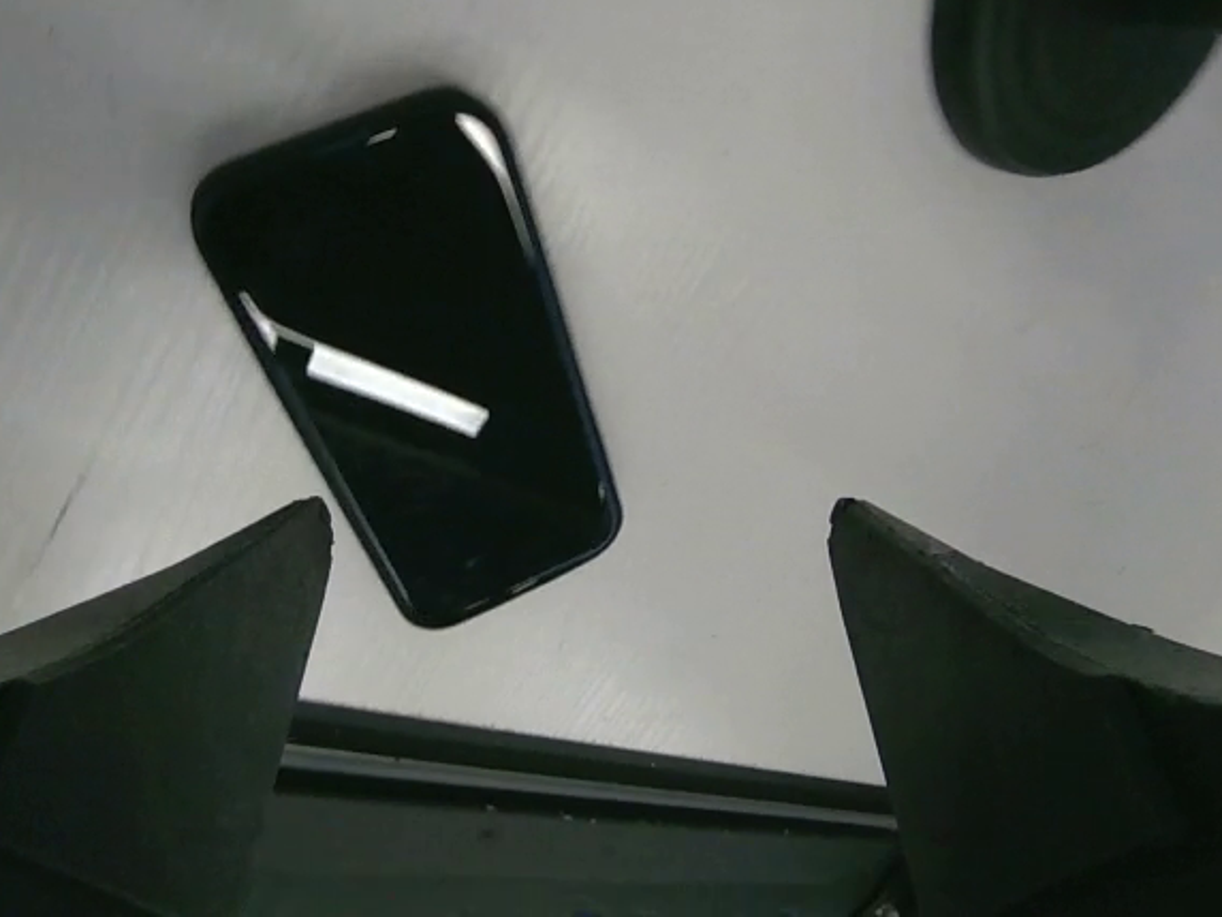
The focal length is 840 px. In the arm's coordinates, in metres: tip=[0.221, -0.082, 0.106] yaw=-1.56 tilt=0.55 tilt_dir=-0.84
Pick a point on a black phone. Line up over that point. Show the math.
Black phone: pixel (372, 244)
Spot straight below the gripper: (440, 326)
Offset right in the image ≈ -0.015 m
Offset up in the image ≈ 0.024 m
Image right, in the arm's axes = (cos(yaw), sin(yaw)) = (cos(-1.56), sin(-1.56)) = (0.011, -1.000)
Image up, in the arm's axes = (-sin(yaw), cos(yaw)) = (1.000, 0.011)
Move = offset right × image right + offset up × image up = -0.015 × (0.011, -1.000) + 0.024 × (1.000, 0.011) = (0.024, 0.015) m
New position = tip + move = (0.221, -0.082) + (0.024, 0.015) = (0.245, -0.067) m
Distance to move = √(0.024² + 0.015²) = 0.028 m
Lined up to begin with (within 0.02 m)? 0.028 ≥ 0.02, so no
